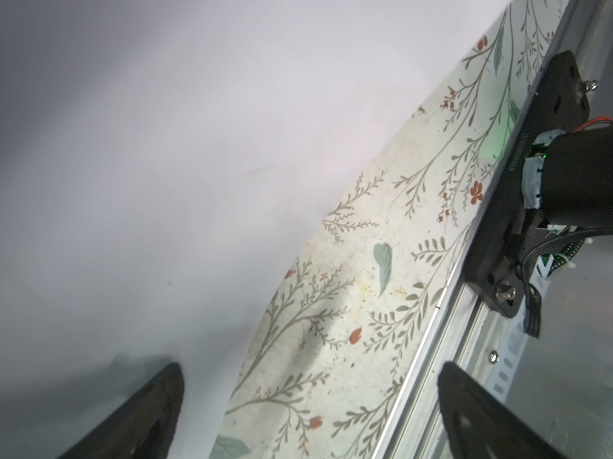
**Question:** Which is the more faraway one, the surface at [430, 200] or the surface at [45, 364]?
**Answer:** The surface at [430, 200]

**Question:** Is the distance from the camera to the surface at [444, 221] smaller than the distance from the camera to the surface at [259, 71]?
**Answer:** No

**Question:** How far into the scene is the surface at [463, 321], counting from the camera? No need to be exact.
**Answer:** 181 mm

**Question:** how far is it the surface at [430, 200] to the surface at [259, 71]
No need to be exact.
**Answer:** 115 mm

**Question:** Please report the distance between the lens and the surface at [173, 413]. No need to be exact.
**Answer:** 88 mm

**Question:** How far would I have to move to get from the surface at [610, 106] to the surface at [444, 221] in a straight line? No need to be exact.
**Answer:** 287 mm

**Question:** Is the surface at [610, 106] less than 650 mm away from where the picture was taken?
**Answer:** Yes

